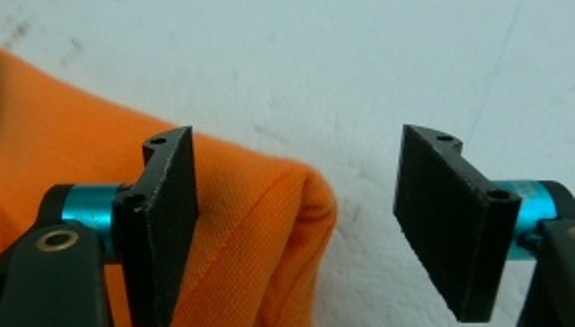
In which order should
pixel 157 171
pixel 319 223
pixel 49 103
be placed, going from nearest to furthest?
pixel 157 171
pixel 319 223
pixel 49 103

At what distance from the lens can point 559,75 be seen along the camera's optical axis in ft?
0.494

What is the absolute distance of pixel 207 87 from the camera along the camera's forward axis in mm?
162

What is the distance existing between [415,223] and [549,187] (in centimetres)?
2.6

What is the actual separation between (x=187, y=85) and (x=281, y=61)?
36 mm

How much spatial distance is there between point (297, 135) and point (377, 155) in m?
0.027

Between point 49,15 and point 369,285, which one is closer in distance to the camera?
point 369,285

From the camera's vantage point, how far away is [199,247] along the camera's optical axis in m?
0.101

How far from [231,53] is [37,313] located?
13.1 cm

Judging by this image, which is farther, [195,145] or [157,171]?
[195,145]

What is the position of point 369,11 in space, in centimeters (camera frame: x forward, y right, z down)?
(17.3, 3.1, -5.9)

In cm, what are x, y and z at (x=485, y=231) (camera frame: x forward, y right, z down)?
(7.5, 3.3, 1.2)

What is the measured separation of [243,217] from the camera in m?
0.099

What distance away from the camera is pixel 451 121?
5.72 inches

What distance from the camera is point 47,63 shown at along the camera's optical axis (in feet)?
0.574

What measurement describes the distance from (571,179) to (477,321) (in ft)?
0.239

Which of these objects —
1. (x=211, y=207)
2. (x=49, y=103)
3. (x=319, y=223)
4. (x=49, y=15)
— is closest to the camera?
(x=211, y=207)

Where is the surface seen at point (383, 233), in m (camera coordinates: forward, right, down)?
(0.128, 0.028, 0.021)

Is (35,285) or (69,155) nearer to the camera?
(35,285)

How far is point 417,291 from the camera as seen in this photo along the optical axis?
119 millimetres

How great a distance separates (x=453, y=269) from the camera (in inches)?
3.26

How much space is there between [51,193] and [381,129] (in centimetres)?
10.2

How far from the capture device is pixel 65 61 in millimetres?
174
